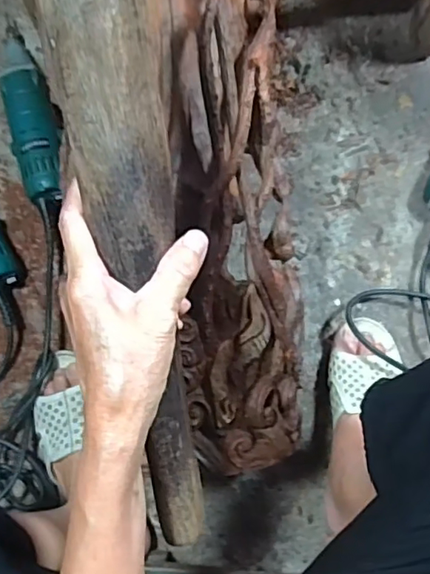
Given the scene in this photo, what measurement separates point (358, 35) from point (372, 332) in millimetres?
354

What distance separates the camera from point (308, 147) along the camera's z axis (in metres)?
0.717

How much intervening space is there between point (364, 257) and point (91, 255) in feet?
1.427

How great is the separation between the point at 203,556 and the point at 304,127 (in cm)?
51.9

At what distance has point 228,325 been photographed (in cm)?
46.0

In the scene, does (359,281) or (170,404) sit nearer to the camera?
(170,404)

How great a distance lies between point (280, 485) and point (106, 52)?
490mm

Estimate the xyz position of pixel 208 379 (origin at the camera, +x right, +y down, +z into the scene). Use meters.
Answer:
(-0.006, 0.077, 0.453)

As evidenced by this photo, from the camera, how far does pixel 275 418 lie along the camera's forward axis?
18.77 inches

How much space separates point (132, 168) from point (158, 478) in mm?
198

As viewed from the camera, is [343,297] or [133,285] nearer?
[133,285]

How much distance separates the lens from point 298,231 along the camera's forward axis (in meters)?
0.698

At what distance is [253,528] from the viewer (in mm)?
621

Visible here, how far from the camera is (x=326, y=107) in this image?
72.5 cm

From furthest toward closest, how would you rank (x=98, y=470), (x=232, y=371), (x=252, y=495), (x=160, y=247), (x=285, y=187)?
(x=252, y=495)
(x=285, y=187)
(x=232, y=371)
(x=160, y=247)
(x=98, y=470)

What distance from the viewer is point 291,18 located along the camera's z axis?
2.462ft

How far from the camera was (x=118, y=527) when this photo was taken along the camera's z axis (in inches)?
12.23

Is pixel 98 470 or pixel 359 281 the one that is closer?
pixel 98 470

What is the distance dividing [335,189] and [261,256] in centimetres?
27.1

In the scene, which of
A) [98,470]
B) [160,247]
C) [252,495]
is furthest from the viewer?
[252,495]

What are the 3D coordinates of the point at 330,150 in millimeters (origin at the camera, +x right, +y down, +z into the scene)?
(136, -155, 718)

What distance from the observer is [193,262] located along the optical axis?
0.341 meters

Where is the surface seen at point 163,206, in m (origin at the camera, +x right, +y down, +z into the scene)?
(-0.030, -0.044, 0.341)
